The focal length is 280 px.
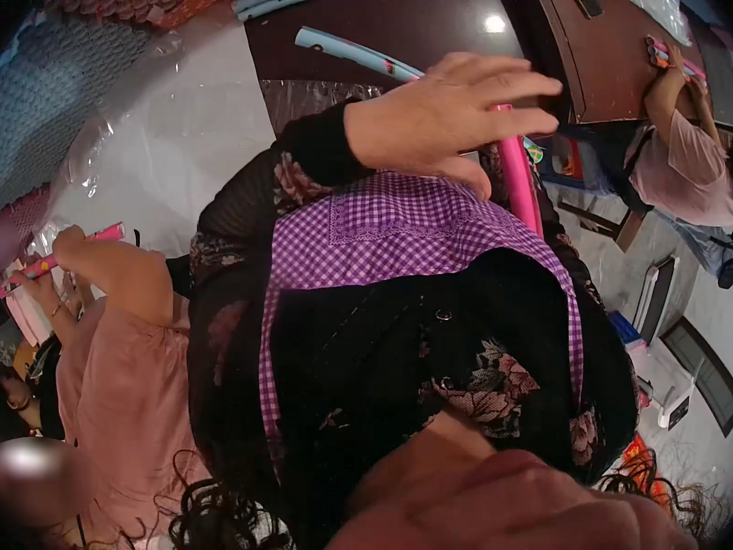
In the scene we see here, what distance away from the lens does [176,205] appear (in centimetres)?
54.4

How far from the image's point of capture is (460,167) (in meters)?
0.198

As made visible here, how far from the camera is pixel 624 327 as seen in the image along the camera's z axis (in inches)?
65.98

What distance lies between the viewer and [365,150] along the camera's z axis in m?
0.181

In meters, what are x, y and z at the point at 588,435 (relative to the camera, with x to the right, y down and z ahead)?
(0.123, 0.089, 0.100)

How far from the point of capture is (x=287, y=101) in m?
0.439

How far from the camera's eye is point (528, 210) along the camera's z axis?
237 mm

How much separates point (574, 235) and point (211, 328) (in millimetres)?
1894

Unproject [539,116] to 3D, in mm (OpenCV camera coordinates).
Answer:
(121, -112, 147)

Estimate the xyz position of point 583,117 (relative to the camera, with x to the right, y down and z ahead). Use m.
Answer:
(0.436, -0.320, 0.373)

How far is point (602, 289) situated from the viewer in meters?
1.650

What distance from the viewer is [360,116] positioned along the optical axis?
17.6cm

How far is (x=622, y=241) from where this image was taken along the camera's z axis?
3.129 feet

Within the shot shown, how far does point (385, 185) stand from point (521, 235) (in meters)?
0.136
